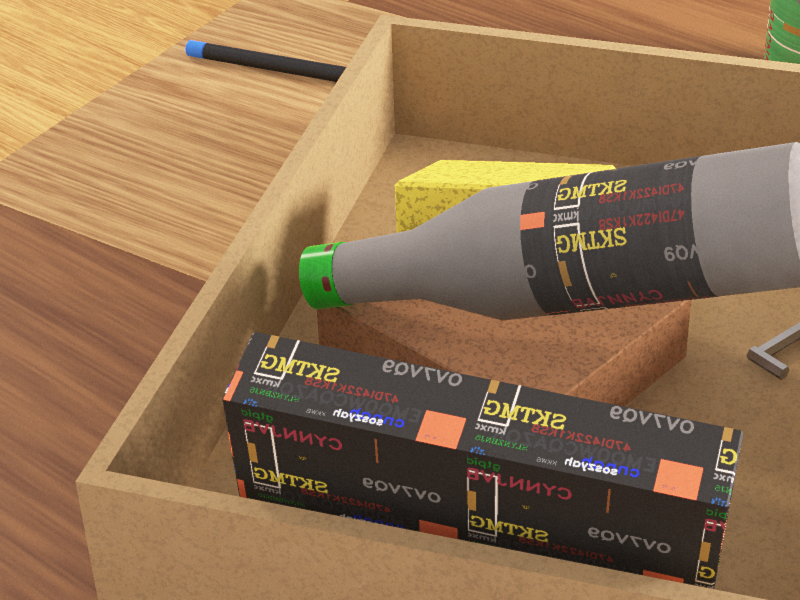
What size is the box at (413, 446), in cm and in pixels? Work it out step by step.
Real span: about 18.7 cm
Opposite edges: (224, 409), (728, 508)
Span in pixels = sqrt((728 - 224)^2 + (508 - 409)^2) = 514 px
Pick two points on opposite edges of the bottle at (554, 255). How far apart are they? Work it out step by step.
Real span: about 5.9 cm
Opposite edges: (545, 179), (561, 313)
Span in pixels = sqrt((561 - 545)^2 + (313 - 179)^2) = 135 px
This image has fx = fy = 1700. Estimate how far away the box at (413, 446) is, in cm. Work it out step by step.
Depth = focal length * real span / span in pixels = 1700 * 18.7 / 514 = 61.8 cm
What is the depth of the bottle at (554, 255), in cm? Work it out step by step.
Depth = focal length * real span / span in pixels = 1700 * 5.9 / 135 = 74.3 cm
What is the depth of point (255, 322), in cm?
81.0
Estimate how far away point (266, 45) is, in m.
1.095
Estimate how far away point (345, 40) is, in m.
1.098
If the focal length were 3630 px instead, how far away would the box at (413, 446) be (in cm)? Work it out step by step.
Depth = focal length * real span / span in pixels = 3630 * 18.7 / 514 = 132.1 cm
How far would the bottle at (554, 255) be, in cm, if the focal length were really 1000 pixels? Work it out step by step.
Depth = focal length * real span / span in pixels = 1000 * 5.9 / 135 = 43.7 cm
